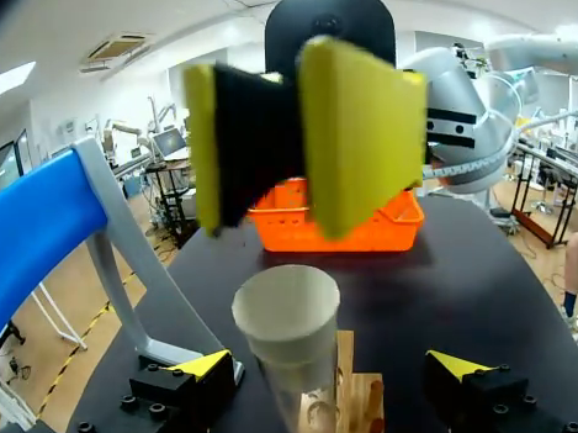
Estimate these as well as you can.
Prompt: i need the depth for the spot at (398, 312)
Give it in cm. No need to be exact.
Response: It's roughly 30 cm from the lens.

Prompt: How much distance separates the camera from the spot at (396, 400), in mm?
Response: Somewhere near 192 mm.

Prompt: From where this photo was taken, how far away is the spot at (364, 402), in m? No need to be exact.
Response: It's about 0.19 m away.

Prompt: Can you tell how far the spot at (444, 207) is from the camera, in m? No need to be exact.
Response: Close to 0.55 m.

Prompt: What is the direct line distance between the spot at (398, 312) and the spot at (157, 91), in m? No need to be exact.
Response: They're about 6.74 m apart.

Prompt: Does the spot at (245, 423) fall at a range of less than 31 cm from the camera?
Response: Yes.

